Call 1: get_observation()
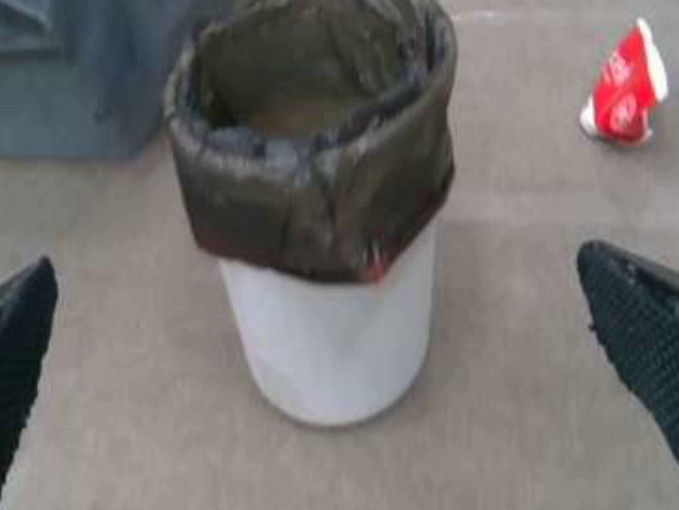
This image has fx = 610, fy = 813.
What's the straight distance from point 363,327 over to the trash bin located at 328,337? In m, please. 0.03 m
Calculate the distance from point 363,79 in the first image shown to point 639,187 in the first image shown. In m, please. 0.37 m
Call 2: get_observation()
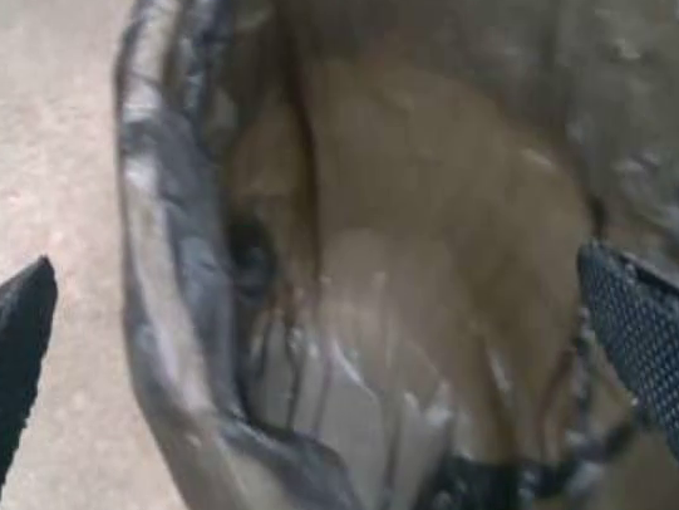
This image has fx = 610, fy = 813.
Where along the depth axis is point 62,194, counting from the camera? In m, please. 0.44 m
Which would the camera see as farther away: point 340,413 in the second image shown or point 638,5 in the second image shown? point 340,413 in the second image shown
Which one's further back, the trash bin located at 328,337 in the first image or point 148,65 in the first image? point 148,65 in the first image
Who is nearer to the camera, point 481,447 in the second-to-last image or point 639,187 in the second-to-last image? point 481,447 in the second-to-last image
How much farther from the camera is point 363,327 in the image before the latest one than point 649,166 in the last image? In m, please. 0.24 m
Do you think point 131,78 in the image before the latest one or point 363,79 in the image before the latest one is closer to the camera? point 363,79 in the image before the latest one
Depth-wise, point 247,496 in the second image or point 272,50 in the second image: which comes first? point 247,496 in the second image
